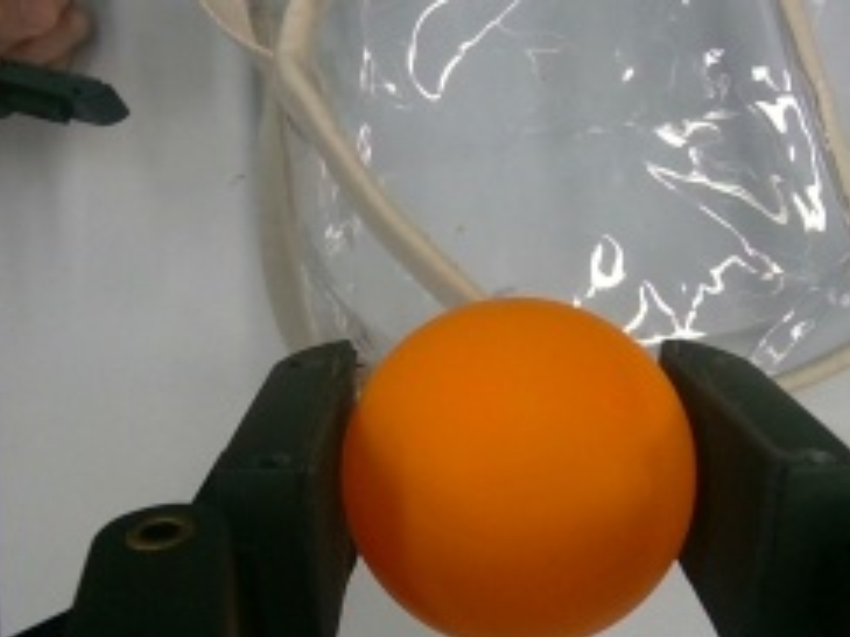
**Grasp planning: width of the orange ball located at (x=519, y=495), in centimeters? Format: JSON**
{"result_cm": 4.3}

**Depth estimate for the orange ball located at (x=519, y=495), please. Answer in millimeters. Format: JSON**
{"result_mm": 85}

